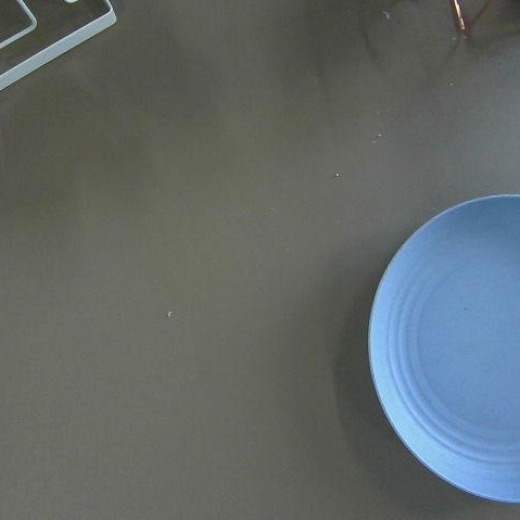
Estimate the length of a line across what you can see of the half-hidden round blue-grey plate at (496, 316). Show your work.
True size ≈ 22.2 cm
Edges: (495, 197), (495, 498)
Apparent size = 498 - 197 = 301 px
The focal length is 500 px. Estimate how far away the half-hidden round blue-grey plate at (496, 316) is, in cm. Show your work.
Depth = focal length × true size / apparent size = 500 × 22.2 / 301 = 36.9 cm
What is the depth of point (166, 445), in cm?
37.6
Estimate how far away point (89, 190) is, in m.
0.396
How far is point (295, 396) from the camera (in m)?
0.386
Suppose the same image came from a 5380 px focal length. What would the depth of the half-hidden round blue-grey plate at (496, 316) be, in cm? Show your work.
Depth = focal length × true size / apparent size = 5380 × 22.2 / 301 = 396.8 cm
